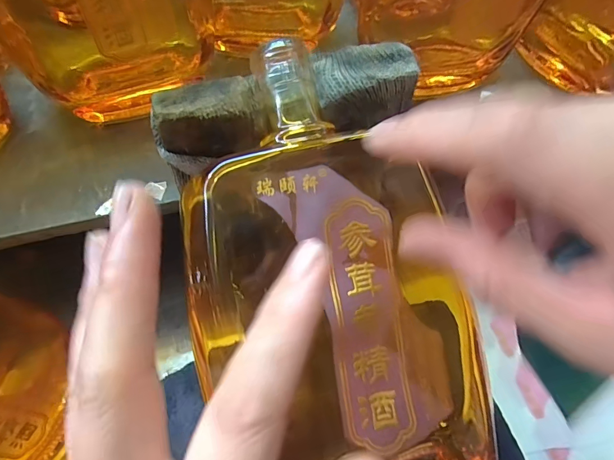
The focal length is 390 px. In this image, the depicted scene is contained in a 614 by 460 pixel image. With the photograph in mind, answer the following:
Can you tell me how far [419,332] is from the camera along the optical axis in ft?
0.497

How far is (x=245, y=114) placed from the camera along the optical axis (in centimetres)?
16.6

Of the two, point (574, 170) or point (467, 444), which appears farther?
point (467, 444)

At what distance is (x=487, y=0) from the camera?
0.221 m

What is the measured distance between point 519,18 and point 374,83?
13.0 cm

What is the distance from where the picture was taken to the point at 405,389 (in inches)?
5.81

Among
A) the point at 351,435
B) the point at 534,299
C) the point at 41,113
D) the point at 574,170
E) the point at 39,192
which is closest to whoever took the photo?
the point at 574,170

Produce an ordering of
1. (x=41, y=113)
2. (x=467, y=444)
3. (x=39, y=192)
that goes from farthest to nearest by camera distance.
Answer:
(x=41, y=113)
(x=39, y=192)
(x=467, y=444)

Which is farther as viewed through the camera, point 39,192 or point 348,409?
point 39,192

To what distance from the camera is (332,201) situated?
0.147 m

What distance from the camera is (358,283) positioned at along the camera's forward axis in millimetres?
147

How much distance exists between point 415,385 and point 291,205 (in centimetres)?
8.2

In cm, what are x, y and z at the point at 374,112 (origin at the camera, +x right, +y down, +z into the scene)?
(3.1, -5.4, 18.1)

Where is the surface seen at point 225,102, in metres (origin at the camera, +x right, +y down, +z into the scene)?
(-0.034, -0.052, 0.161)

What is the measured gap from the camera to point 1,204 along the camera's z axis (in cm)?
22.2

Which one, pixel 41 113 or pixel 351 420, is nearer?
pixel 351 420

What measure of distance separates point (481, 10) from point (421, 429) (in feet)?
0.724

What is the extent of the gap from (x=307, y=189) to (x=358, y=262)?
3.3 cm

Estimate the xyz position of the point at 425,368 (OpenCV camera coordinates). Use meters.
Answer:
(0.045, 0.053, 0.150)

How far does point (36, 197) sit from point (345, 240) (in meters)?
0.189

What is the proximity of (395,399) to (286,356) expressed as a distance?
71 mm

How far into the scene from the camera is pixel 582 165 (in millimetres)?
83

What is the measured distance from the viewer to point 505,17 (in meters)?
0.231
